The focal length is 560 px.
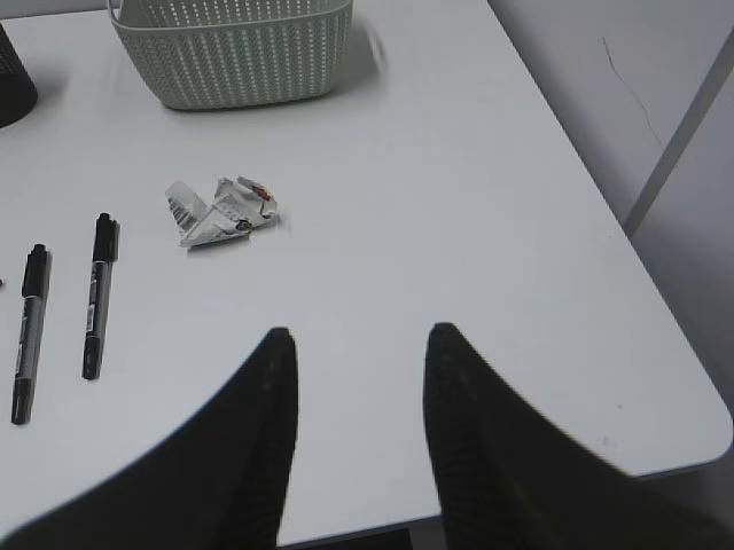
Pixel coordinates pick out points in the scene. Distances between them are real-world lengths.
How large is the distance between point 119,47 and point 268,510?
60.7 cm

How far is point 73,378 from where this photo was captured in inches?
14.24

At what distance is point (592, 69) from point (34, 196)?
0.475m

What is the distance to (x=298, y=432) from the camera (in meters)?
0.340

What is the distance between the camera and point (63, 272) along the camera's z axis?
0.413 m

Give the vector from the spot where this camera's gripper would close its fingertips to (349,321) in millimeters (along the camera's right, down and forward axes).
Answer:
(-12, 21, 265)

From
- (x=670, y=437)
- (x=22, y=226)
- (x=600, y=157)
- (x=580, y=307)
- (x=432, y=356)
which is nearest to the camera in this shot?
(x=432, y=356)

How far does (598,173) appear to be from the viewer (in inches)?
19.60

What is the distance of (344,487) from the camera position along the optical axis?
1.057ft

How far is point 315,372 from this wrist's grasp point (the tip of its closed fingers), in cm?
25.0

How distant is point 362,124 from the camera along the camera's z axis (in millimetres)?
513

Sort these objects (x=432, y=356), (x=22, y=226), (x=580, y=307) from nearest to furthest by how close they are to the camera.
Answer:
(x=432, y=356), (x=580, y=307), (x=22, y=226)

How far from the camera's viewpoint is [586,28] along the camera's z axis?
19.08 inches

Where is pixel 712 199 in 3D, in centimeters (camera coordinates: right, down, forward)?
(22.8, -3.6, 37.7)

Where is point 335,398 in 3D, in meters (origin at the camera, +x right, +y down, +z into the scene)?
(-0.021, 0.090, 0.353)

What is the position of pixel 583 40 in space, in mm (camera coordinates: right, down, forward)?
(186, -186, 493)

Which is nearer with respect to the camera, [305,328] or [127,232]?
[305,328]

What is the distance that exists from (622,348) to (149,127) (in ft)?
1.405

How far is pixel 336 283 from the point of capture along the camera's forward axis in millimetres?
405

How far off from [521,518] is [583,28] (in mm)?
513

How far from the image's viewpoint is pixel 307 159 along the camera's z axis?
48.5 cm

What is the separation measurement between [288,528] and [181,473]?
0.889 ft

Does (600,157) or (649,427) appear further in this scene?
(600,157)

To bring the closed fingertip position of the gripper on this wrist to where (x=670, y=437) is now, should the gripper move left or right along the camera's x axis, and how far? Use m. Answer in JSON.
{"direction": "right", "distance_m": 0.183}

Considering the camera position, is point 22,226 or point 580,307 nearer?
point 580,307

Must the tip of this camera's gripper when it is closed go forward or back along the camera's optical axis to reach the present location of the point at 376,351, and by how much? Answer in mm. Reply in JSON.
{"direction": "forward", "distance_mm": 252}

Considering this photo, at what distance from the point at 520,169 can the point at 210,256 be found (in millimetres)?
263
